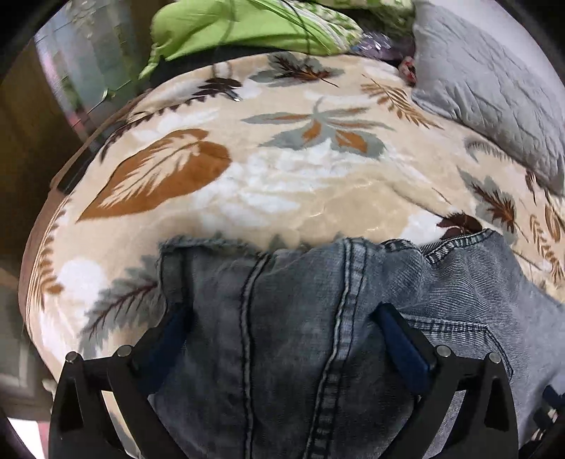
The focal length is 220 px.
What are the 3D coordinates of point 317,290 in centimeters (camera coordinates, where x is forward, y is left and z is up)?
(8.7, -1.5, -2.0)

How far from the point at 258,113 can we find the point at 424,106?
31.8cm

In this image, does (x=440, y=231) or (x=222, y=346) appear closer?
(x=222, y=346)

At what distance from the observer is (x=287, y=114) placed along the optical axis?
0.23 metres

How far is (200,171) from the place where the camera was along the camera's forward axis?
0.551ft

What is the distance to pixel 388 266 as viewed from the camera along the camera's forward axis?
0.323ft

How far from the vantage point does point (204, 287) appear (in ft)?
0.33

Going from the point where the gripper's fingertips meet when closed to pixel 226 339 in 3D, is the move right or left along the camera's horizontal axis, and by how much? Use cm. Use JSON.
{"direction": "left", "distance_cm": 2.5}

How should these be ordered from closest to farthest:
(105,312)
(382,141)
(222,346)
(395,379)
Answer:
(395,379) → (222,346) → (105,312) → (382,141)

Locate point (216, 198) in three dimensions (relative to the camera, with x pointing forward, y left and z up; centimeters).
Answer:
(15.6, 4.9, 3.3)

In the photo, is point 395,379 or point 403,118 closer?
point 395,379

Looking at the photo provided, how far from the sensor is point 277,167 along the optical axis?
17.3 cm

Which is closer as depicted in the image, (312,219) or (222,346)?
(222,346)

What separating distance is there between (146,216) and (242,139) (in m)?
0.12

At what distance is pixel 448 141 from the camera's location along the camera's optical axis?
0.760ft

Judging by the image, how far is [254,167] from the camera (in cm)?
17.3

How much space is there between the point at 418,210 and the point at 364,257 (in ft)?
0.34

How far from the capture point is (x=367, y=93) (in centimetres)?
26.7

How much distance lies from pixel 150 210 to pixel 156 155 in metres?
0.07

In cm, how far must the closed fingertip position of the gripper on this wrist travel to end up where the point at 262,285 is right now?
4.0

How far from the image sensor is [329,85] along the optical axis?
0.28 m

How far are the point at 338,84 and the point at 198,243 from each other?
34.6 centimetres

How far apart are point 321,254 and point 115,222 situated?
0.557 feet

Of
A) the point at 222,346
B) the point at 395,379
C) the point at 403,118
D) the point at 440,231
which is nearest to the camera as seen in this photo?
the point at 395,379

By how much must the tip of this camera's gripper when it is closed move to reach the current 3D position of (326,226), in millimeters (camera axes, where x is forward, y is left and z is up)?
(14, -30, 46)

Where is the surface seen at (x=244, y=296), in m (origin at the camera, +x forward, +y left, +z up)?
(0.093, 0.016, -0.024)

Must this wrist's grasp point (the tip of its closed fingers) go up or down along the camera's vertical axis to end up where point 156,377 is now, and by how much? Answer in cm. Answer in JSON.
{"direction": "down", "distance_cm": 1.9}
